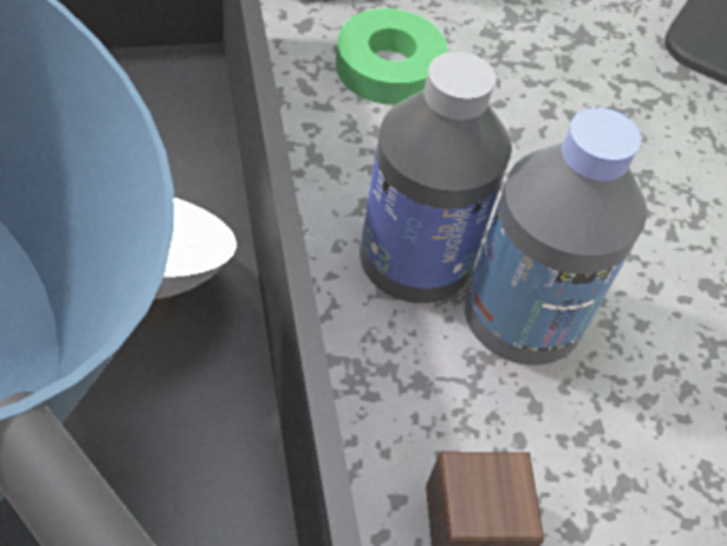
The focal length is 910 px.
depth at the bottle at <435, 183> ... 428 millimetres
camera range to the cube at <482, 511> ... 392 millimetres
pixel <313, 335> observed depth ... 342 millimetres
nearest to cam (pixel <474, 535>|pixel <145, 336>) ... Pixel <474, 535>
